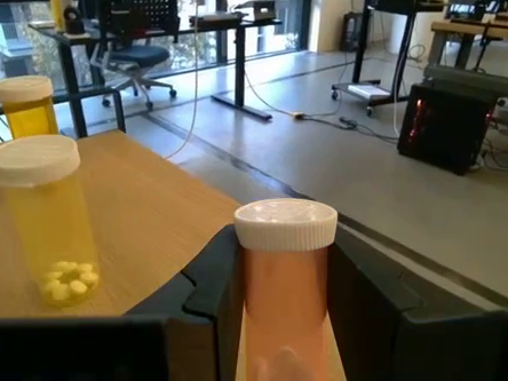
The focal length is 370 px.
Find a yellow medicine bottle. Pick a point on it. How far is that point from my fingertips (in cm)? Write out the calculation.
Where the fingertips would meet: at (286, 239), depth ~ 10.9 cm
Yellow medicine bottle: at (34, 163), depth ~ 11.5 cm
Ahead = object depth - fingertip depth = 11.5 - 10.9 = 0.6 cm
Right of the fingertips ~ -7.8 cm
Down from the fingertips ~ -2.3 cm
Distance = sqrt(ahead**2 + right**2 + down**2) = sqrt(0.6**2 + (-7.8)**2 + (-2.3)**2) = 8.2 cm
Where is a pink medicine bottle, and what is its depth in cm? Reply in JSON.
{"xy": [284, 227], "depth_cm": 8.5}
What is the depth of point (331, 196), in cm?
209.5
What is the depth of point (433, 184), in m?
2.232
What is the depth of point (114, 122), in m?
2.947
